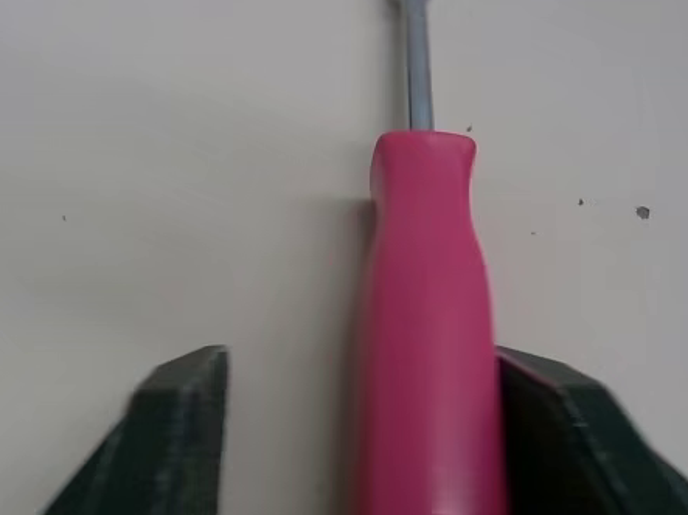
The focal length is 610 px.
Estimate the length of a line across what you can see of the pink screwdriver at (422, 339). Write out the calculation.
Actual span ≈ 1.9 cm
Endpoints: (361, 339), (493, 339)
Span in the image = 493 − 361 = 132 px
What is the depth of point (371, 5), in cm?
13.9
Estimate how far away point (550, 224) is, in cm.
11.6
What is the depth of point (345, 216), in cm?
11.8
